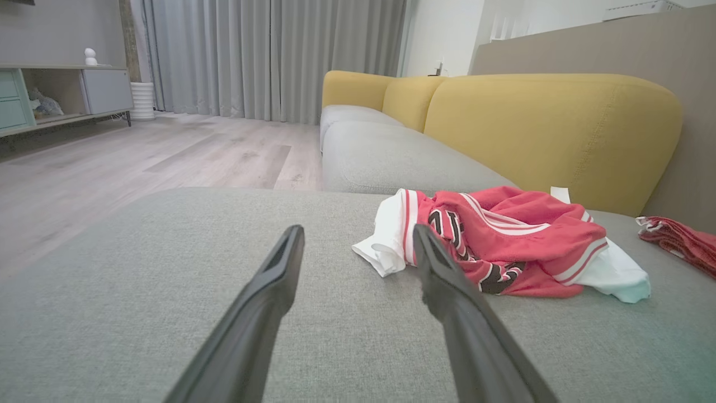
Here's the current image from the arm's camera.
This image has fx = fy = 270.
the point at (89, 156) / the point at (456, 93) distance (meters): 2.160
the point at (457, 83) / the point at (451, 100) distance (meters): 0.091
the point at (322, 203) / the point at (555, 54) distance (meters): 1.305
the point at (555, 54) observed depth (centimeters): 111.6
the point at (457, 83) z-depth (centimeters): 136.2
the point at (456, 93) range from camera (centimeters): 133.5
